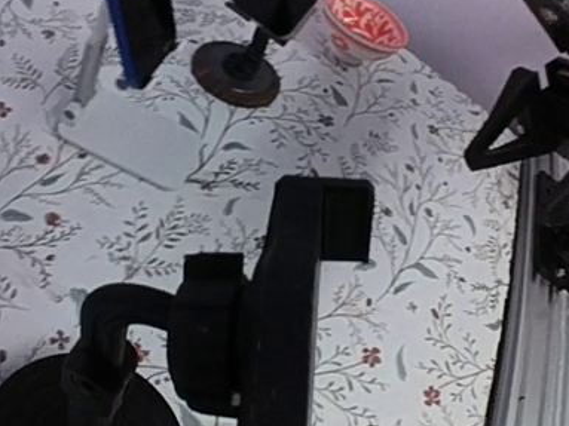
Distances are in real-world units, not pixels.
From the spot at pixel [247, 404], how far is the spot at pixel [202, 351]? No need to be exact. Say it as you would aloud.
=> seventeen millimetres
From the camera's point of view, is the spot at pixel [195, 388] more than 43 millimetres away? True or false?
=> true
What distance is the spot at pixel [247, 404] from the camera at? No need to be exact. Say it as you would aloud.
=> eighty millimetres
